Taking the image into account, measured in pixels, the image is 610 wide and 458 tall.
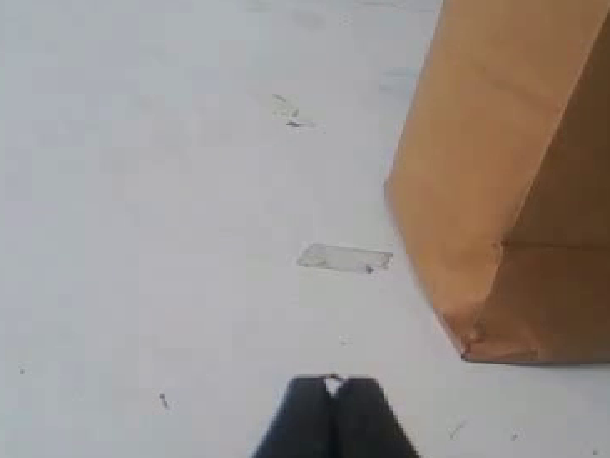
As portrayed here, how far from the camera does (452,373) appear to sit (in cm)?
37.3

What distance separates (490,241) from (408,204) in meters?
0.087

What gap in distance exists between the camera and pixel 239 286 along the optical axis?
1.288 ft

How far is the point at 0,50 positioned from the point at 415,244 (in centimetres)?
30.4

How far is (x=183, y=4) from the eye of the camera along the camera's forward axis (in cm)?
66.1

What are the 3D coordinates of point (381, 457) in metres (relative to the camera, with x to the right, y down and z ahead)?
(0.009, 0.025, 0.092)

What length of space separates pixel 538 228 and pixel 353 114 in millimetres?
247

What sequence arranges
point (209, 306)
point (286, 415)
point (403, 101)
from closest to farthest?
point (286, 415) < point (209, 306) < point (403, 101)

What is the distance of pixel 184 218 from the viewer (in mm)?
428

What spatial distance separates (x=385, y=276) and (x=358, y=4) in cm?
39.8

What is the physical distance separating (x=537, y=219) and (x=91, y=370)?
0.190 m

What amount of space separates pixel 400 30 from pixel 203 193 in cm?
33.7

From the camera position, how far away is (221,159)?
48.2 centimetres

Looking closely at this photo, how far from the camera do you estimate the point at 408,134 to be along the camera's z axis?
1.421 feet

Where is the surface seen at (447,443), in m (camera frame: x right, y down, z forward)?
(0.058, 0.088, 0.338)

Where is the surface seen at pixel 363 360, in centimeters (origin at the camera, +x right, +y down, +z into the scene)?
(2.6, 5.9, 36.8)

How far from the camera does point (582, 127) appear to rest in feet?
1.021

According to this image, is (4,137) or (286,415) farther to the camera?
(4,137)

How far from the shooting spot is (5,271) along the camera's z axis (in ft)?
1.208

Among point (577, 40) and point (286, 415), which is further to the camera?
point (577, 40)

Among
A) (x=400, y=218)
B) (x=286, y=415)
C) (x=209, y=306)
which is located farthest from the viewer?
(x=400, y=218)

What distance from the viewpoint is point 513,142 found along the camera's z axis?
332mm
